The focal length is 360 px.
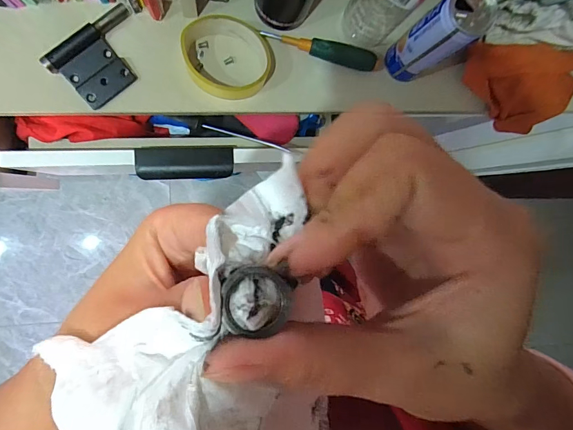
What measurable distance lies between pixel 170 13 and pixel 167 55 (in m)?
0.050

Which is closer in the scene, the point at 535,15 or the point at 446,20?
the point at 446,20

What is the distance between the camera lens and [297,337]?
95 millimetres

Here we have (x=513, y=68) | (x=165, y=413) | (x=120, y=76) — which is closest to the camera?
(x=165, y=413)

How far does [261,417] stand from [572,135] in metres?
0.783

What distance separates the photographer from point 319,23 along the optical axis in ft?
1.479

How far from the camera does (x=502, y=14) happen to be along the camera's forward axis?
1.493ft

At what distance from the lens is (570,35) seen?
46.4cm

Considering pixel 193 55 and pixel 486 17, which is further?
pixel 193 55

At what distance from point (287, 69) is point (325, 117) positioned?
8.7 centimetres

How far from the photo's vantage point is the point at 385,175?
3.42 inches

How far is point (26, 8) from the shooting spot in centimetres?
38.8

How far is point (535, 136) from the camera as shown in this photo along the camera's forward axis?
2.385ft

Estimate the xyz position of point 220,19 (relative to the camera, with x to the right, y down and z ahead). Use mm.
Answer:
(-73, -218, 395)

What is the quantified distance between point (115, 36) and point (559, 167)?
0.974m

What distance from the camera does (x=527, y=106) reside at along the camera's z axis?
19.31 inches

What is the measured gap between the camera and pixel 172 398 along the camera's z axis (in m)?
0.089

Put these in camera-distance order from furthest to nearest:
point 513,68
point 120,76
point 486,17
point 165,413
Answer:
point 513,68
point 120,76
point 486,17
point 165,413

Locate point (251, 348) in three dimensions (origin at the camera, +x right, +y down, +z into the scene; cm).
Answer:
(-0.9, 3.3, 9.0)

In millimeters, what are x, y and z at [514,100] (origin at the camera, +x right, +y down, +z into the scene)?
(298, -150, 483)

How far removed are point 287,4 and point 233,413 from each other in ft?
1.339

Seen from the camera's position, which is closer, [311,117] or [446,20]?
[446,20]

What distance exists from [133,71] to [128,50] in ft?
0.094
